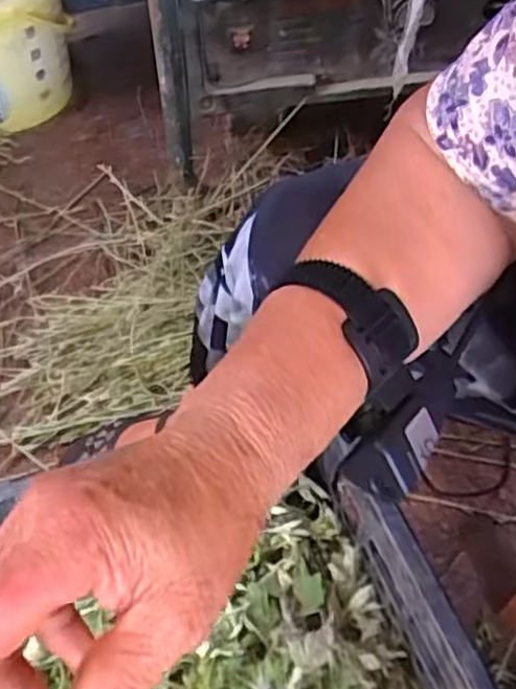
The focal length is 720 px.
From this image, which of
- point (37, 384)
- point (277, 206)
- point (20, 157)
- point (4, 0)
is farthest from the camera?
point (20, 157)

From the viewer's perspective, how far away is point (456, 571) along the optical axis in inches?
30.96

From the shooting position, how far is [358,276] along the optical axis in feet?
1.08

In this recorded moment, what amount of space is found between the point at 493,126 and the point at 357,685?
0.40 m

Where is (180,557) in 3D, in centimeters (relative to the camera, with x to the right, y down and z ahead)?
(-2.5, 6.8, 24.7)

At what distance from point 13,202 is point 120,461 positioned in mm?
928

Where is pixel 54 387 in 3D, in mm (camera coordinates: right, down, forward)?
(-244, 49, 880)

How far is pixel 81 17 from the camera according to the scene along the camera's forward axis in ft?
4.60

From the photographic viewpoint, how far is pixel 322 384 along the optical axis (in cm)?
30.0

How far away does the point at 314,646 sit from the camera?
54.9cm

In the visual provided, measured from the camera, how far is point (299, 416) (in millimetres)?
290

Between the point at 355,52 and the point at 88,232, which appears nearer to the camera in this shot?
the point at 355,52

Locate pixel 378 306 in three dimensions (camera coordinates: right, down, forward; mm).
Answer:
(53, -18, 323)

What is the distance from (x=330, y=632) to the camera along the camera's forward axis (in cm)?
55.4

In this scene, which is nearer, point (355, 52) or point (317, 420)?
point (317, 420)

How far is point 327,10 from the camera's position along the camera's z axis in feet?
2.74

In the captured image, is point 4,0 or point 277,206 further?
point 4,0

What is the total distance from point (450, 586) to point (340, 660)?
272 mm

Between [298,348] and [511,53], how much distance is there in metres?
0.15

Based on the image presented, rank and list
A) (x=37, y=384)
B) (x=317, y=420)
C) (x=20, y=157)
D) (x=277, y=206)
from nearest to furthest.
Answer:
(x=317, y=420), (x=277, y=206), (x=37, y=384), (x=20, y=157)

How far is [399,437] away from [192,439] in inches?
4.18

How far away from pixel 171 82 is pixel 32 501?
0.71 m

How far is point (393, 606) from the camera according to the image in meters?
0.57
